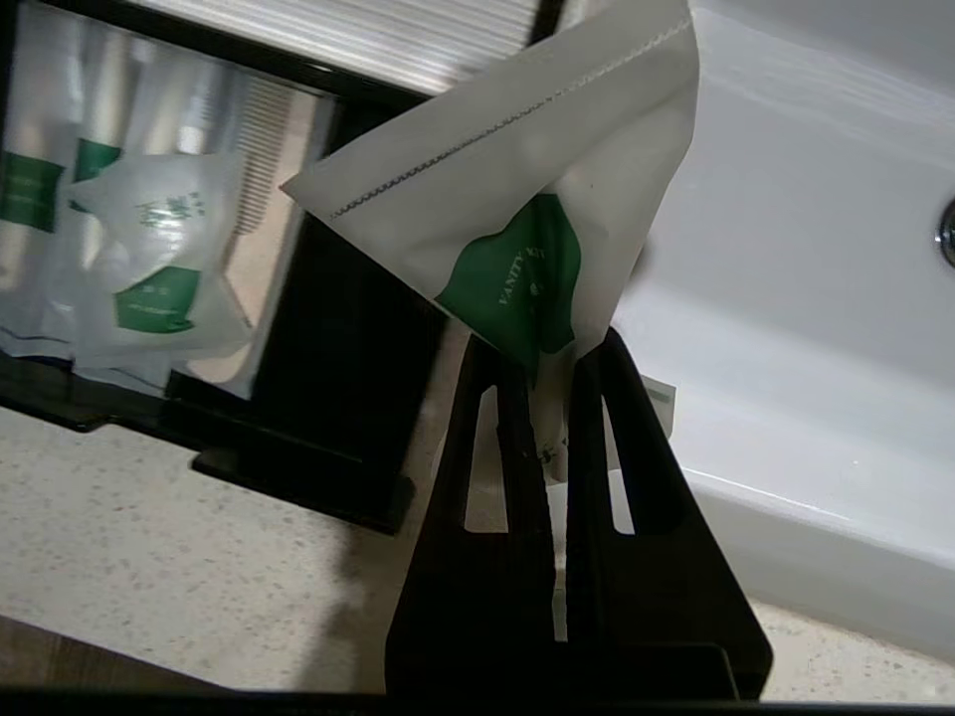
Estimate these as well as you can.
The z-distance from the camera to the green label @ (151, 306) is 24.8 cm.
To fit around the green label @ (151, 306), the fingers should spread 2.8 cm.
